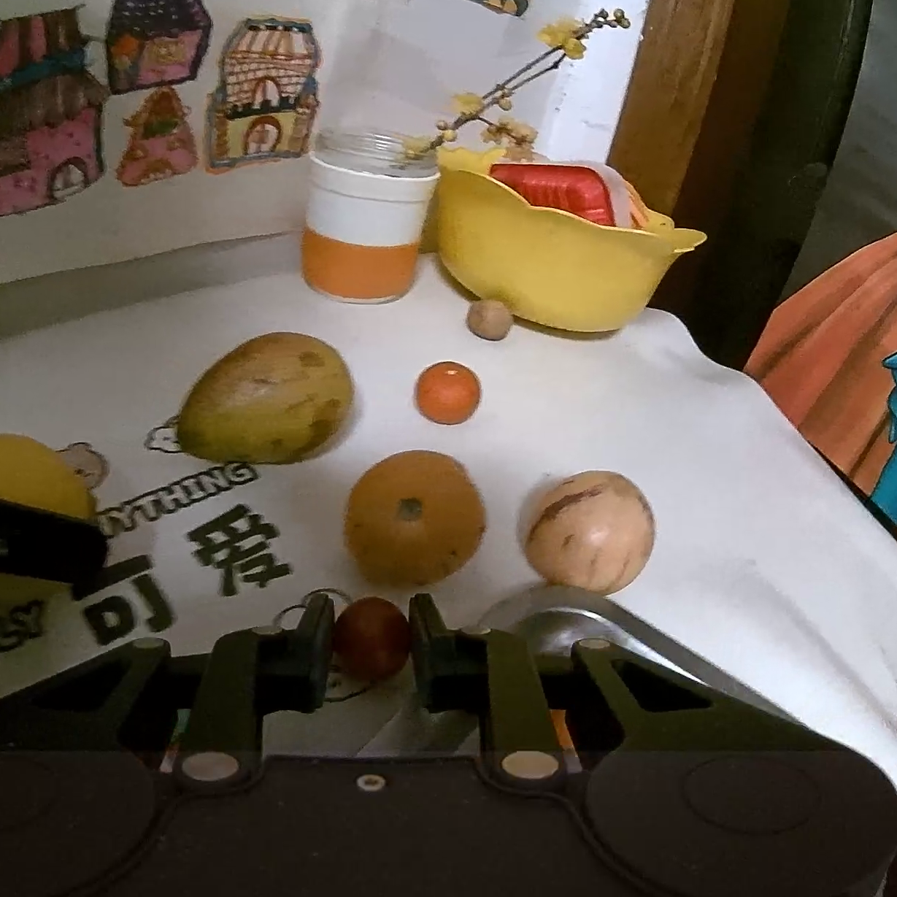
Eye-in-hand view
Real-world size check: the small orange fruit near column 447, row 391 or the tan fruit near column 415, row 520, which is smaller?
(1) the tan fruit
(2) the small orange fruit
2
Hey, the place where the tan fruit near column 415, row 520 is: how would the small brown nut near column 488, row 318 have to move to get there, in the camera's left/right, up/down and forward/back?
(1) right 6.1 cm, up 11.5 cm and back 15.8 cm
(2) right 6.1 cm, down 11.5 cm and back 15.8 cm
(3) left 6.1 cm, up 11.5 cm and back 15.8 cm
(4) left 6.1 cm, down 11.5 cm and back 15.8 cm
4
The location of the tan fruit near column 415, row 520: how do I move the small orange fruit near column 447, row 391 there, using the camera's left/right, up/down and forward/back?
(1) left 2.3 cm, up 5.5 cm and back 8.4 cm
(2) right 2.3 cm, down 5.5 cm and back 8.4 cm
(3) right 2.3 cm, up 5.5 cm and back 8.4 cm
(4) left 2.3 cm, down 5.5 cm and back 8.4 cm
4
